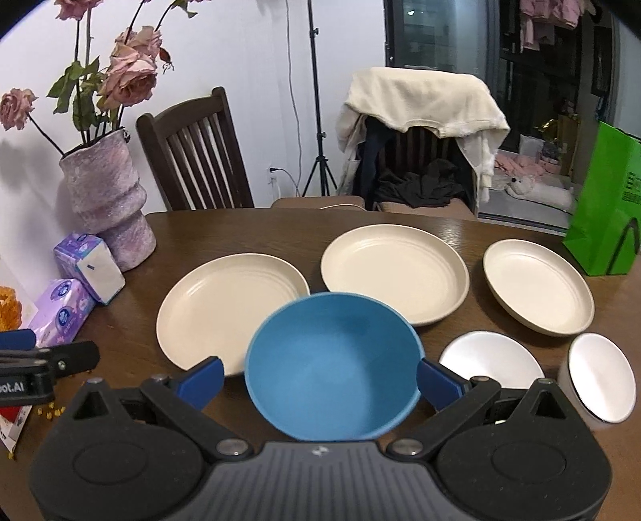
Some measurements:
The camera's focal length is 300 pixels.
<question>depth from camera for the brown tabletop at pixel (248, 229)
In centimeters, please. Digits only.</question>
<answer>52.2</answer>
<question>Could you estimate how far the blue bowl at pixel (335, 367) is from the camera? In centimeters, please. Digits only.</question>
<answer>29.6</answer>
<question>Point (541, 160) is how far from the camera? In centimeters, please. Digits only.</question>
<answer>254.1</answer>
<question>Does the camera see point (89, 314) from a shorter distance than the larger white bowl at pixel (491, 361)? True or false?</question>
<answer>False</answer>
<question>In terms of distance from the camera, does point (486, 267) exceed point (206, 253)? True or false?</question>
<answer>False</answer>
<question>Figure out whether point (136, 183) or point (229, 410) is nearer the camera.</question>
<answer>point (229, 410)</answer>
